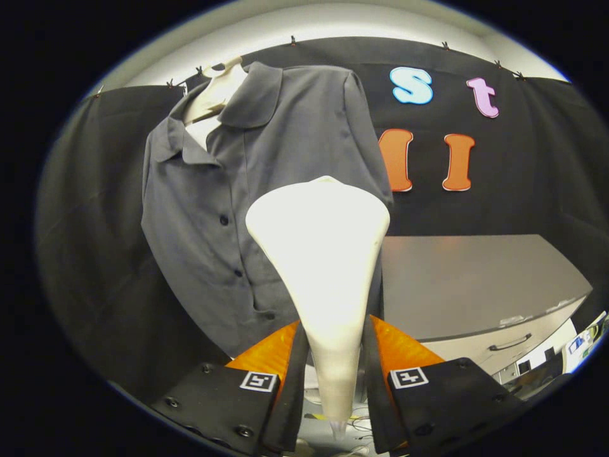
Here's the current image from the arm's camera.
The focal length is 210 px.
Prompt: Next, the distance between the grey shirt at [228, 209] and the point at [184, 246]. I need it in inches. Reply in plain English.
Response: Around 5.0 inches.

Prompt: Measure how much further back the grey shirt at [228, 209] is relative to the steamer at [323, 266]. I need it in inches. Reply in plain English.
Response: Estimated 6.3 inches.

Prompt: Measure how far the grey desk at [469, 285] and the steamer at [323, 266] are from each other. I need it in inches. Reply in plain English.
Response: About 12.6 inches apart.

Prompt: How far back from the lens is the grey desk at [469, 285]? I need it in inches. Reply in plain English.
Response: Roughly 10.5 inches.

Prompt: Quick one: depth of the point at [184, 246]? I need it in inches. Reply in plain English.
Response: Close to 12.8 inches.

